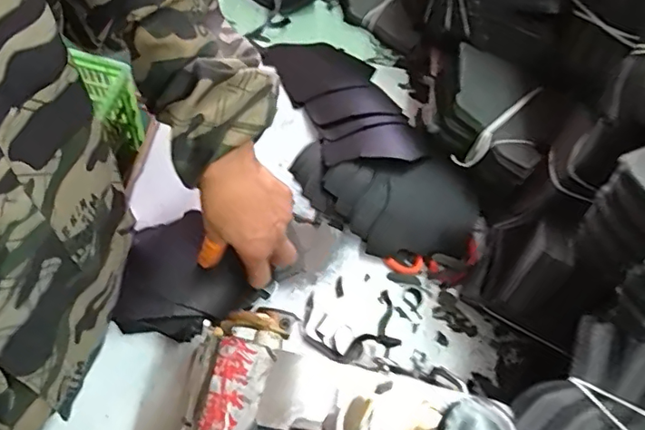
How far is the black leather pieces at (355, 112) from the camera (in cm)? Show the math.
Endpoints: (262, 50), (428, 154)
Actual size ≈ 24.1 cm
Apparent size = sqrt((428 - 262)^2 + (154 - 50)^2) = 196 px
Focal length ≈ 530 px
Depth = focal length * actual size / apparent size = 530 * 24.1 / 196 = 65.2 cm
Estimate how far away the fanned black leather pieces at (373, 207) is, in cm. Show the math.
Endpoints: (295, 180), (478, 205)
Actual size ≈ 20.4 cm
Apparent size = sqrt((478 - 295)^2 + (205 - 180)^2) = 185 px
Depth = focal length * actual size / apparent size = 530 * 20.4 / 185 = 58.4 cm
